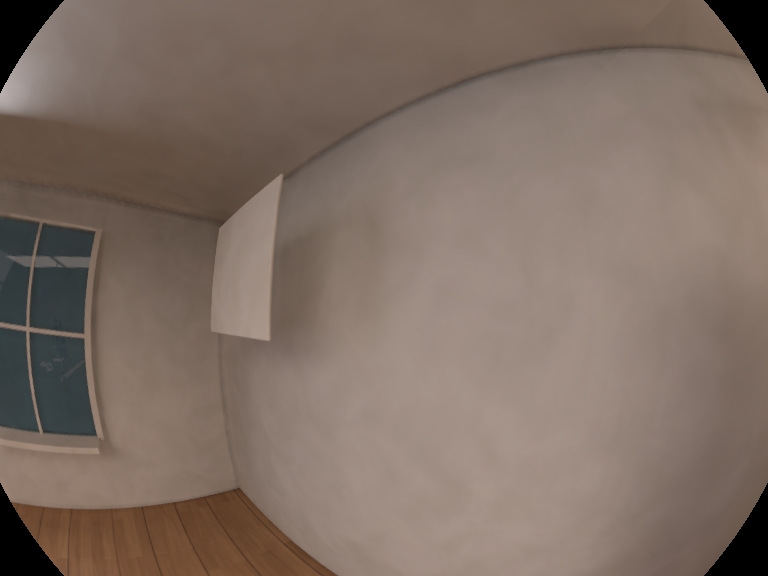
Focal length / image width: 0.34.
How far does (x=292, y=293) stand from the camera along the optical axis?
4.922ft

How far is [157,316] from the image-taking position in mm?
1802

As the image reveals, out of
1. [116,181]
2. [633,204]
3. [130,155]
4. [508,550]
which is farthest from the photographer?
[116,181]

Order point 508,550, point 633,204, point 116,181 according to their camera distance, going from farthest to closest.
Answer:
1. point 116,181
2. point 508,550
3. point 633,204

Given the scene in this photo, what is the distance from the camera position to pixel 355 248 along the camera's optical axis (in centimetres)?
120.9

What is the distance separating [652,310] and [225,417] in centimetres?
333.5

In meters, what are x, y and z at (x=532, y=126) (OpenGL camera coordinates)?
(0.560, 0.609, -0.733)

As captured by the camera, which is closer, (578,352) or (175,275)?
(578,352)

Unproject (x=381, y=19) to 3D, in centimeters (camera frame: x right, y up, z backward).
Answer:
(-0.9, 101.5, -60.3)

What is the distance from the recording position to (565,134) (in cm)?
65.5

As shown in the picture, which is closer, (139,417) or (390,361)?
(390,361)

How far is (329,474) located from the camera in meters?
1.18

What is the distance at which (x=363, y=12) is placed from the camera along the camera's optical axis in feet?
1.86

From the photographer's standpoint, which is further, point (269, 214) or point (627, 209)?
point (269, 214)

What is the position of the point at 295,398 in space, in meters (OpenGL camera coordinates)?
(-0.533, -0.665, -1.403)

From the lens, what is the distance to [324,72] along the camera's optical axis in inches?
34.11

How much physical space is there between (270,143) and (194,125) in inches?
20.14

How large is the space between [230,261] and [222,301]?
217 millimetres

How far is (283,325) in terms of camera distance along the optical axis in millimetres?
1534

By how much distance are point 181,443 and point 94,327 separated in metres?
1.42

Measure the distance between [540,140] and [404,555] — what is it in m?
1.97

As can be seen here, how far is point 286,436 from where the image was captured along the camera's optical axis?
1451 mm

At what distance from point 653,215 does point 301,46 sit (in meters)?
1.43
